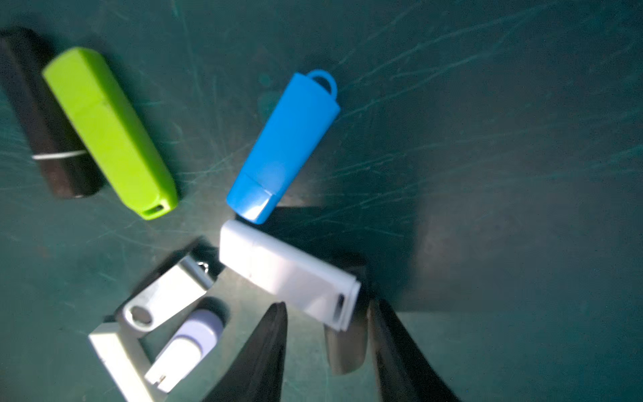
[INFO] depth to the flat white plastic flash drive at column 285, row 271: 0.09m
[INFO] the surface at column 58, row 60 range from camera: 0.08m
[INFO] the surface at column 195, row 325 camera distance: 0.11m
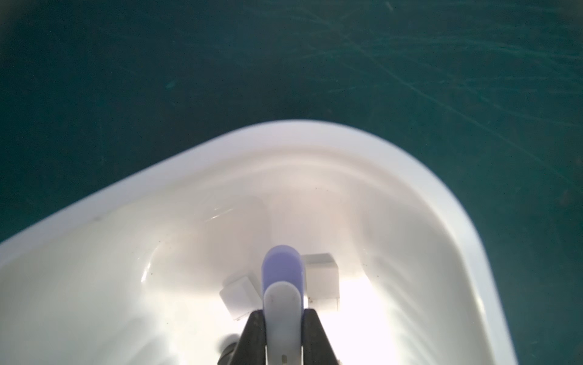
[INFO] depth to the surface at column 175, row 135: 0.11m
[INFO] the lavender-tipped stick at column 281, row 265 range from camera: 0.08m
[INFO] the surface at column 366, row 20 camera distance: 0.10m
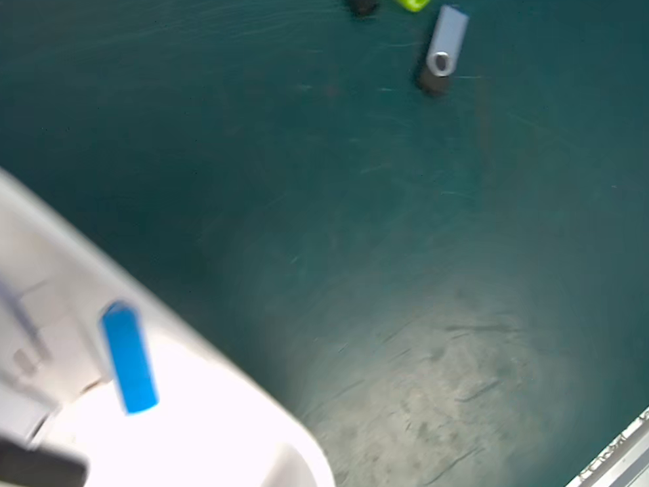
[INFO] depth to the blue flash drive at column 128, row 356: 0.24m
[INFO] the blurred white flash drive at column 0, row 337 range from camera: 0.24m
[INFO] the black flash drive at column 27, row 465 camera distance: 0.23m
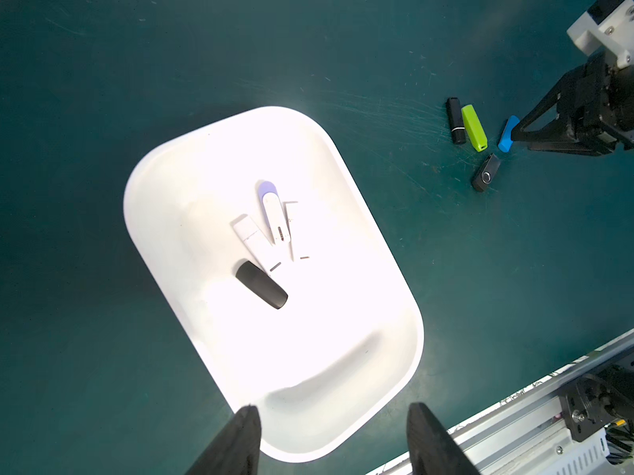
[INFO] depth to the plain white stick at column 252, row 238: 0.26m
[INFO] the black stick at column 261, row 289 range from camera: 0.25m
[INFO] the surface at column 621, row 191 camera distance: 0.41m
